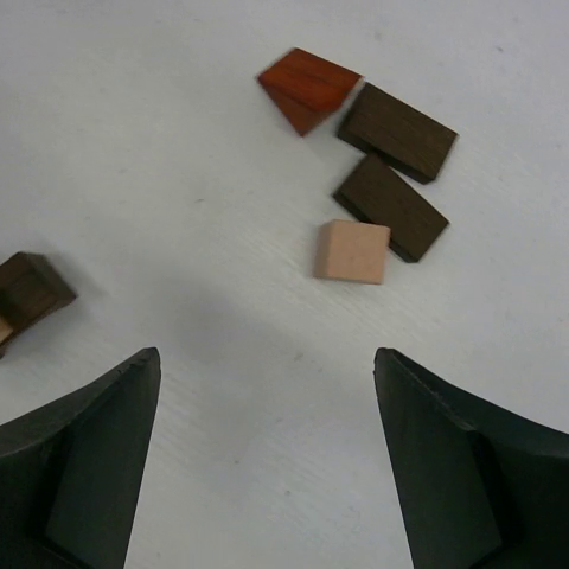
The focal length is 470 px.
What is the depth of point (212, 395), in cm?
25.4
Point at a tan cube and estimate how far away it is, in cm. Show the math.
Pixel: (352, 251)
Edge pixels: (315, 247), (388, 255)
Span in the image = √((388 - 315)² + (255 - 247)²) = 73 px
True span ≈ 3.9 cm
Depth = focal length × true span / span in the image = 470 × 3.9 / 73 = 25.1 cm
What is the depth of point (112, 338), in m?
0.247
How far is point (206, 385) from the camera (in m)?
0.253
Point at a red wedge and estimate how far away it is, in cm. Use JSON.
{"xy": [307, 85], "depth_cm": 23.0}
